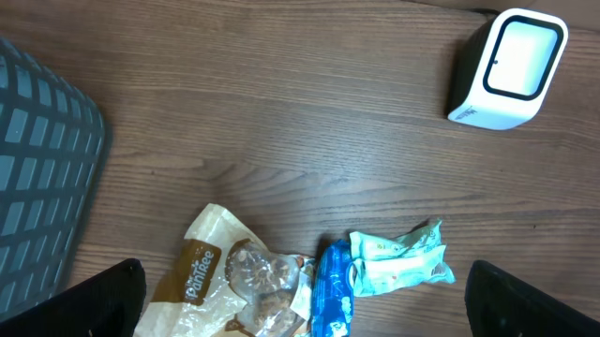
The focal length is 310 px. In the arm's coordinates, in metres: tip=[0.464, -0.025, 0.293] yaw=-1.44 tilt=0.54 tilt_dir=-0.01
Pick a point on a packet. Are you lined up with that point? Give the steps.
Packet: pixel (234, 291)
Where the gripper would land: (280, 213)
Error right in the picture ≈ -0.051 m
Error up in the picture ≈ -0.087 m
Picture right, in the arm's axes = (cos(yaw), sin(yaw)) = (cos(-1.44), sin(-1.44)) = (0.130, -0.991)
Picture up, in the arm's axes = (-sin(yaw), cos(yaw)) = (0.991, 0.130)
Move = error right × picture right + error up × picture up = -0.051 × (0.130, -0.991) + (-0.087) × (0.991, 0.130) = (-0.093, 0.039) m
Target = tip + move = (0.464, -0.025) + (-0.093, 0.039) = (0.371, 0.014) m
Length of the move = √((-0.093)² + 0.039²) = 0.101 m
Lined up (within 0.02 m)? 0.101 ≥ 0.02, so no
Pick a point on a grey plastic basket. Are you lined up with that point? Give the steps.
Grey plastic basket: pixel (54, 132)
Where the gripper would land: (280, 213)
Error right in the picture ≈ -0.207 m
Error up in the picture ≈ 0.078 m
Picture right, in the arm's axes = (cos(yaw), sin(yaw)) = (cos(-1.44), sin(-1.44)) = (0.130, -0.991)
Picture up, in the arm's axes = (-sin(yaw), cos(yaw)) = (0.991, 0.130)
Move = error right × picture right + error up × picture up = -0.207 × (0.130, -0.991) + 0.078 × (0.991, 0.130) = (0.050, 0.215) m
Target = tip + move = (0.464, -0.025) + (0.050, 0.215) = (0.514, 0.190) m
Length of the move = √(0.050² + 0.215²) = 0.221 m
Lined up (within 0.02 m)? 0.221 ≥ 0.02, so no
